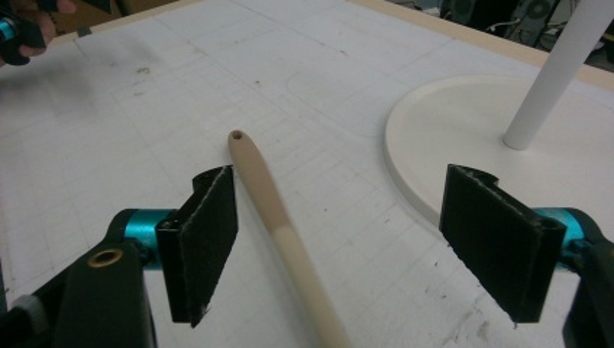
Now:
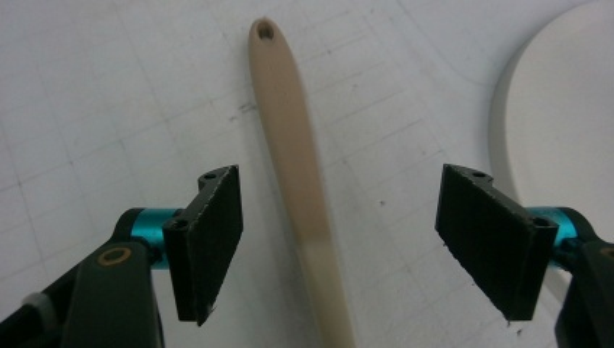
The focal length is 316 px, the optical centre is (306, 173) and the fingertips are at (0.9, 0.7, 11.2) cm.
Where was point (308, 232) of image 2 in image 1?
[276, 222]
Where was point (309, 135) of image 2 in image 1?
[271, 181]
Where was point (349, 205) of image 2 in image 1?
[304, 214]
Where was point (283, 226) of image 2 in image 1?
[262, 236]
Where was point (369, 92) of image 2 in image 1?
[306, 154]
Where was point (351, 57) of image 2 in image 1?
[291, 140]
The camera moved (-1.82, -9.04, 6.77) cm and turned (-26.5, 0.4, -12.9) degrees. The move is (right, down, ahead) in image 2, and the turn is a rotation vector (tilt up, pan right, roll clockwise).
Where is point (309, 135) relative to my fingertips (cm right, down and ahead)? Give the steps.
Same point in image 1: (271, 181)
Lens distortion: small
Corrected for the turn = (271, 181) rotated by (26.5, -0.4, 12.9) degrees = (282, 17)
Disparity in y = 17 - 135 = -118 px
Pixels from centre = 17 - 173 = -156 px
Depth = (focal length * move down - pixels from centre * move ahead) / disparity = (316 * (-9.04) - (-156) * 6.77) / (-118) = (-2856.64 - (-1056.12)) / (-118) = -1800.52 / (-118) = 15.3 cm
Right of the camera = (x - centre x) * depth / focal length = (309 - 306) * 15.3 / 316 = 0.1 cm
Down from the camera = (y - centre y) * depth / focal length = (135 - 173) * 15.3 / 316 = -1.8 cm
From the fingertips = (right, down, depth) - fingertips = (0.1, -1.8, 15.3) - (0.9, 0.7, 11.2) = (-0.8, -2.5, 4.1) cm
Is that point where the fingertips would close? no
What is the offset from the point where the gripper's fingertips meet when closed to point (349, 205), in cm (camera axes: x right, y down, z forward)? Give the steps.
Same point in image 1: (304, 214)
Lens distortion: small
Corrected for the turn = (304, 214) rotated by (26.5, -0.4, 12.9) degrees = (309, 63)
Disparity in y = 63 - 205 = -142 px
Pixels from centre = 63 - 173 = -110 px
Depth = (focal length * move down - pixels from centre * move ahead) / disparity = (316 * (-9.04) - (-110) * 6.77) / (-142) = (-2856.64 - (-744.7)) / (-142) = -2111.94 / (-142) = 14.9 cm
Right of the camera = (x - centre x) * depth / focal length = (349 - 306) * 14.9 / 316 = 2.0 cm
Down from the camera = (y - centre y) * depth / focal length = (205 - 173) * 14.9 / 316 = 1.5 cm
From the fingertips = (right, down, depth) - fingertips = (2.0, 1.5, 14.9) - (0.9, 0.7, 11.2) = (1.1, 0.8, 3.7) cm
Is that point where the fingertips would close? no
